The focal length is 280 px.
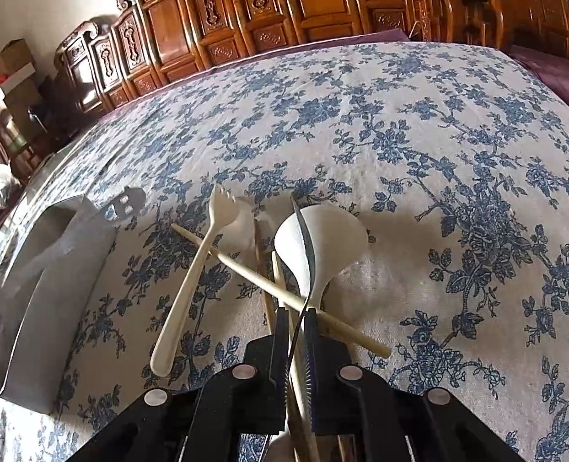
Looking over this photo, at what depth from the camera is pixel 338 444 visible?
9.9 centimetres

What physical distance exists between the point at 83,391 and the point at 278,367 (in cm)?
18.5

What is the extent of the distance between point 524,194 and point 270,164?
0.212 meters

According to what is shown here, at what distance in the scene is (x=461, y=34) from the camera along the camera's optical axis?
41.4cm

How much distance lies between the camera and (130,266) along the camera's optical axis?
8.49 inches

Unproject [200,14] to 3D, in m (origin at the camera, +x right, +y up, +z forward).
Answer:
(-0.384, 0.978, 0.948)

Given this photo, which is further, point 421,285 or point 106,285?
point 106,285

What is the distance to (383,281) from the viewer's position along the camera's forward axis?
147mm

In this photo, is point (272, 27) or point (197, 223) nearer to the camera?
point (197, 223)

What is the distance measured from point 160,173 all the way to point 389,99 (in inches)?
10.72

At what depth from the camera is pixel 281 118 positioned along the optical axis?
29.9cm

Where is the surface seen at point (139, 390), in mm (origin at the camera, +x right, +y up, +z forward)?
(-94, -99, 141)

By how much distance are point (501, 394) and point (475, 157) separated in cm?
17.8

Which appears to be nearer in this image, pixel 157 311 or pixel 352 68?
pixel 157 311

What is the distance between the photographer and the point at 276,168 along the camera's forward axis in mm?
239

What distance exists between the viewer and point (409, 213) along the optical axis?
170mm

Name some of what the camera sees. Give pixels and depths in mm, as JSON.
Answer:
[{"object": "metal spoon", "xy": [302, 254], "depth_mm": 147}]

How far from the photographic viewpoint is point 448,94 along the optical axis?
25.6 cm
